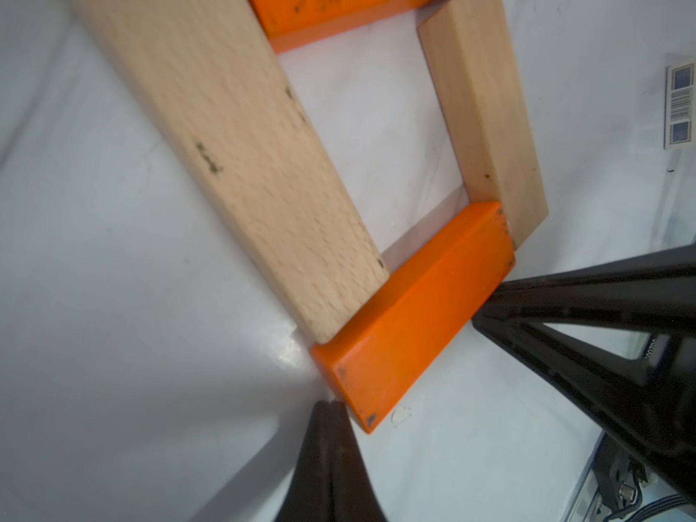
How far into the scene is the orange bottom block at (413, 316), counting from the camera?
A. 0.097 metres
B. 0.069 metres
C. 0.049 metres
A
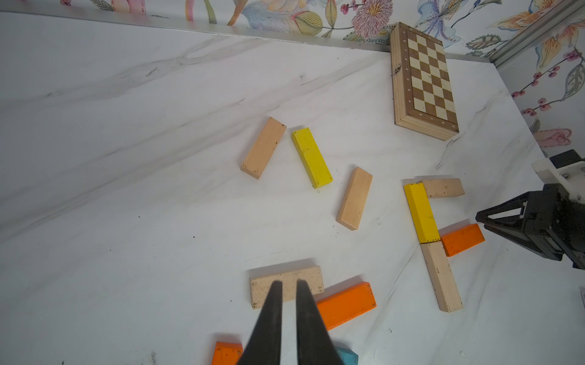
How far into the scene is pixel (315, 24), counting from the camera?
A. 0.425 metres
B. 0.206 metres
A
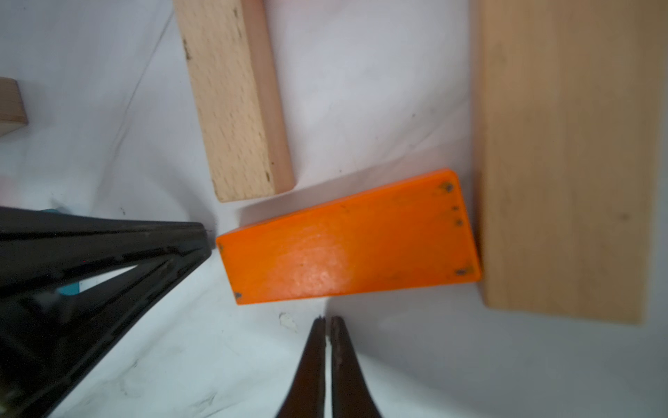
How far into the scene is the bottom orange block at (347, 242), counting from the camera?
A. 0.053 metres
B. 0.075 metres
B
